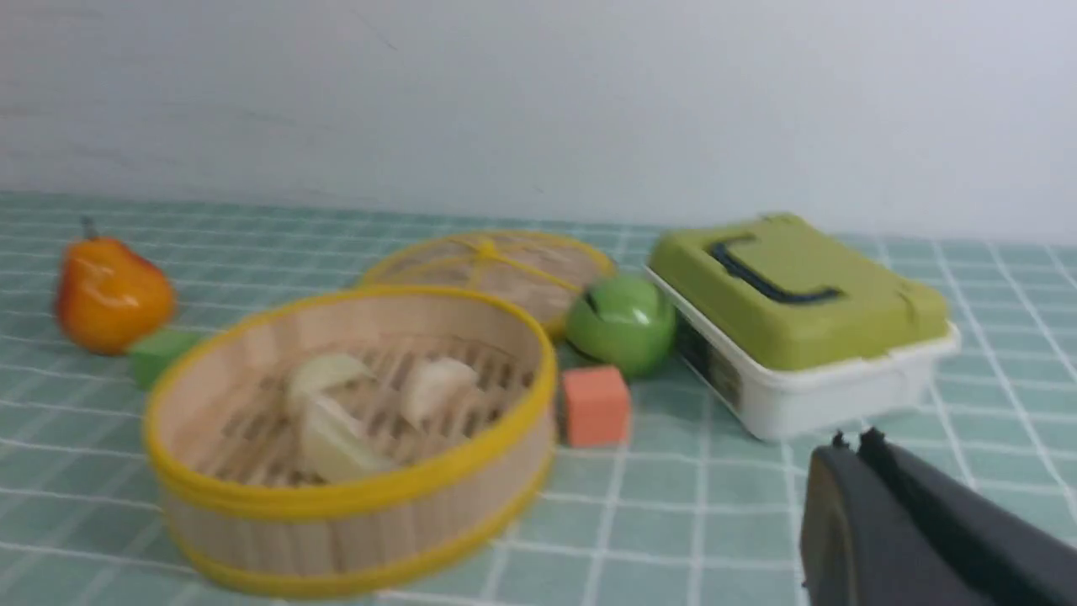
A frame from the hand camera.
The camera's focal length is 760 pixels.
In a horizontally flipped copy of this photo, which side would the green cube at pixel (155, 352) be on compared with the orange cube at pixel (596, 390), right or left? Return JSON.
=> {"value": "right"}
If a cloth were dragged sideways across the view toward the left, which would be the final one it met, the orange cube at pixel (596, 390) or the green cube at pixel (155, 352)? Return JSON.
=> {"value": "the green cube"}
